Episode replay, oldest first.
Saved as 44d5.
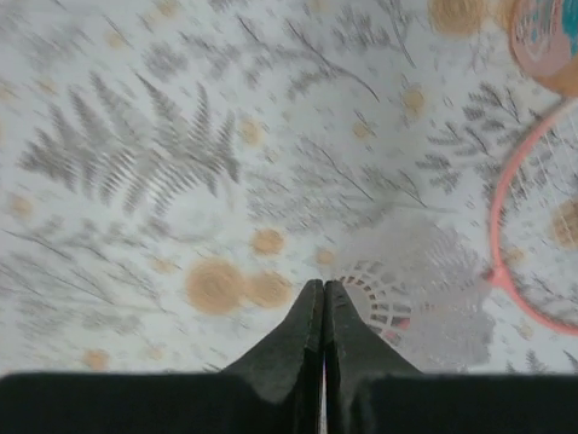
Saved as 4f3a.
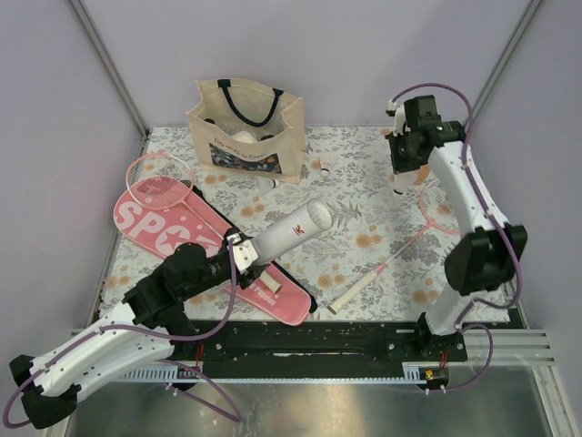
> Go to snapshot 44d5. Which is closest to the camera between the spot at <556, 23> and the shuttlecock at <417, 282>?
the spot at <556, 23>
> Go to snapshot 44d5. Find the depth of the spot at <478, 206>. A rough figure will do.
34cm
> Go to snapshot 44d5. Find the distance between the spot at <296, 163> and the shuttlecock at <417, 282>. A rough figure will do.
13cm
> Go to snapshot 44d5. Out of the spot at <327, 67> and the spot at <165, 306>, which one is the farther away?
the spot at <165, 306>
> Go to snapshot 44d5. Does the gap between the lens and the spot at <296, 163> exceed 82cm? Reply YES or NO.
NO
